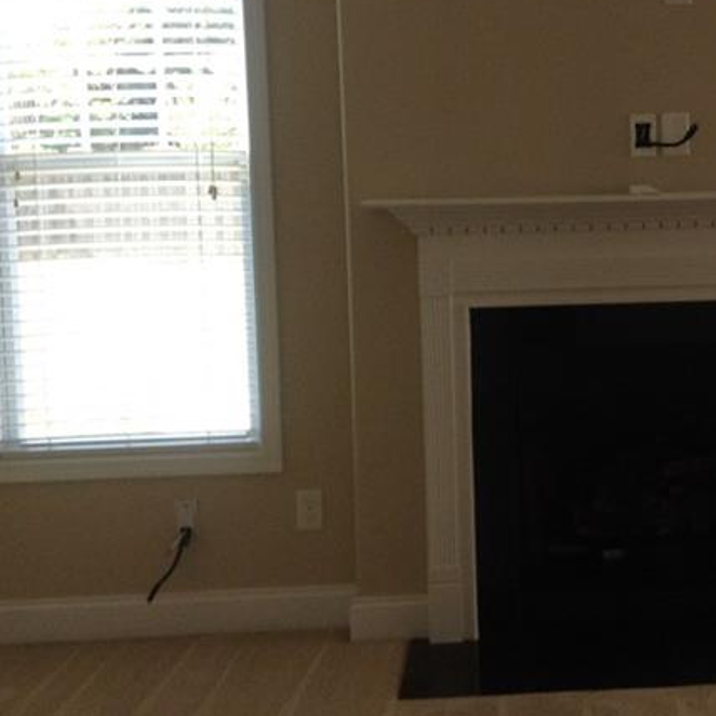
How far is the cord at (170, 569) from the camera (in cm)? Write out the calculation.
Edges: (191, 525), (151, 604)
Real size ≈ 26.0 cm
Size in the image = √((191 − 151)² + (604 − 525)²) = 89 px
Focal length ≈ 1630 px
Depth = focal length × real size ÷ size in the image = 1630 × 26.0 ÷ 89 = 476.2 cm
